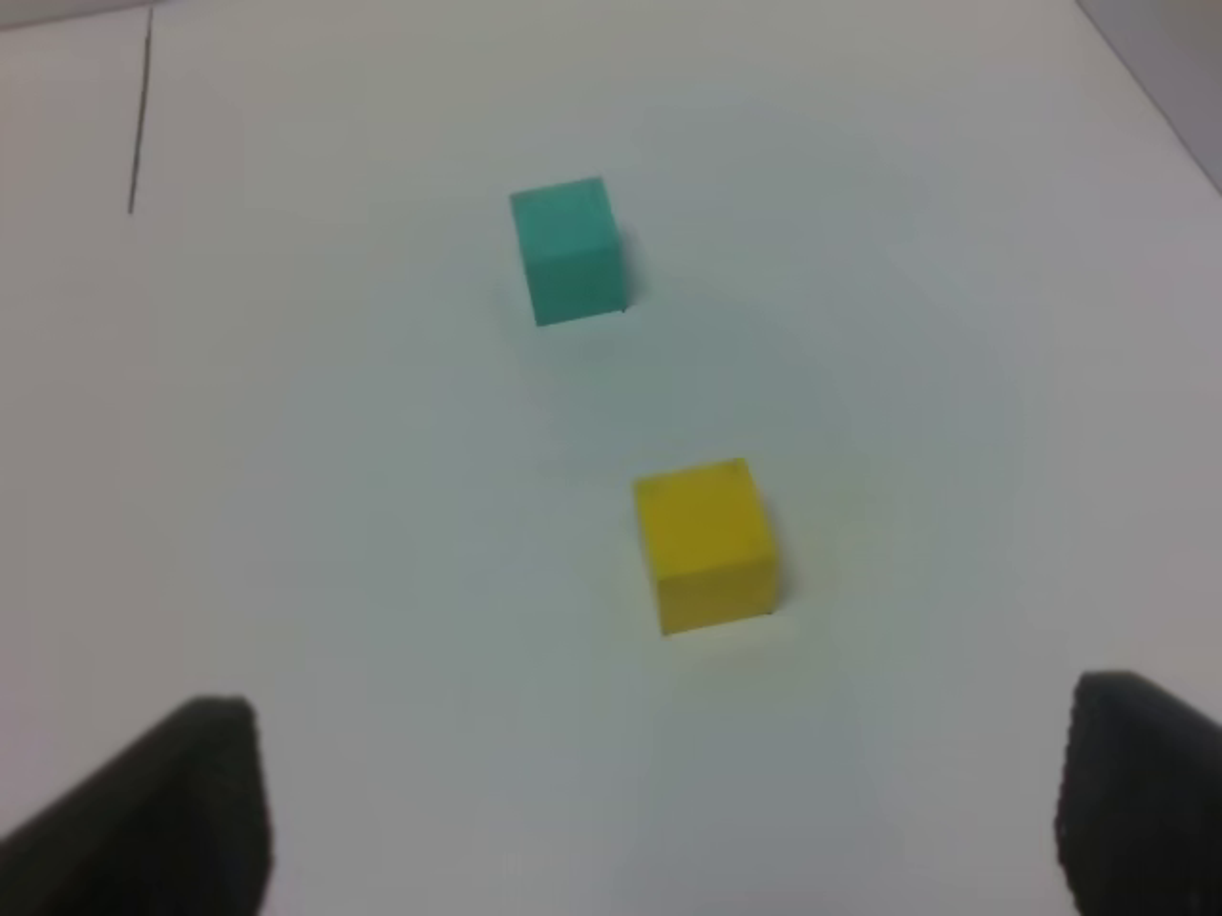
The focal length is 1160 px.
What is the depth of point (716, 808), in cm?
35.8
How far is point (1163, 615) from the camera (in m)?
0.391
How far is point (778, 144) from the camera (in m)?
0.561
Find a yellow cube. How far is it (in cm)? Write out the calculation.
Location: (707, 544)
Edges: (694, 468), (725, 620)
Span in the image = √((725 - 694)² + (620 - 468)²) = 155 px
Actual span ≈ 5.2 cm
Distance from the camera = focal length × actual span / span in the image = 1160 × 5.2 / 155 = 38.9 cm
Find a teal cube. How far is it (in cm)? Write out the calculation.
Location: (568, 250)
Edges: (557, 183), (586, 318)
Span in the image = √((586 - 557)² + (318 - 183)²) = 138 px
Actual span ≈ 5.6 cm
Distance from the camera = focal length × actual span / span in the image = 1160 × 5.6 / 138 = 47.1 cm
